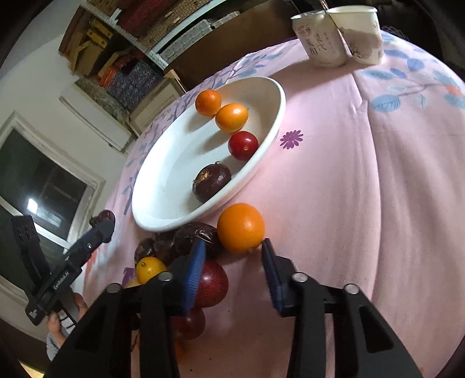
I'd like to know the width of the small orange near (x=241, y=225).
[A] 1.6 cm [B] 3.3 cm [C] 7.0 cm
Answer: B
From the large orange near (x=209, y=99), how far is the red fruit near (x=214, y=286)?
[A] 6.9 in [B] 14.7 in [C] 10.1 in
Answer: C
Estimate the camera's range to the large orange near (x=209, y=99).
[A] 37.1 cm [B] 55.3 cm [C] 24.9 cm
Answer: C
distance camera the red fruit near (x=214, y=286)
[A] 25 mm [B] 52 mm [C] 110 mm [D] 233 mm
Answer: C
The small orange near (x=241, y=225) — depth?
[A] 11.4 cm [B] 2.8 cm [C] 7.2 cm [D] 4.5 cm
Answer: A
